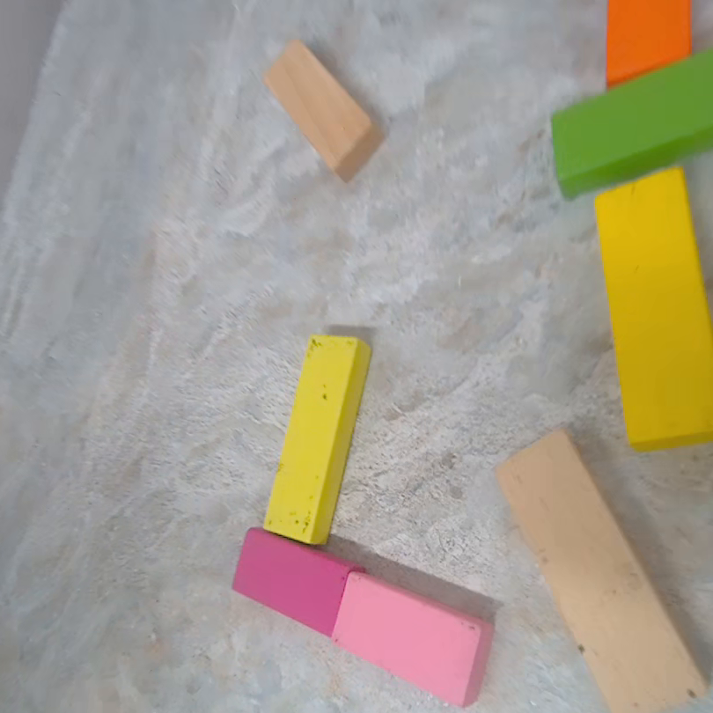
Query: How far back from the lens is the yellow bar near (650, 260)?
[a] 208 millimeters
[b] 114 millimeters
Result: a
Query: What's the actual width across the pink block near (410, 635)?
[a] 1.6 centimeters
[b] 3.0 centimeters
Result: b
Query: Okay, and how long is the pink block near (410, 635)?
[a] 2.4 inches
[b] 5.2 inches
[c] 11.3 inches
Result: a
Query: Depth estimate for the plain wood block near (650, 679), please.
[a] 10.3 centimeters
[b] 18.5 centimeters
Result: b
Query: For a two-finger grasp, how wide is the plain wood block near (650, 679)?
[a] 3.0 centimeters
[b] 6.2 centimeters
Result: a
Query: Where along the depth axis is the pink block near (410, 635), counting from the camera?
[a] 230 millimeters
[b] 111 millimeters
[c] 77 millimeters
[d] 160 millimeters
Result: a
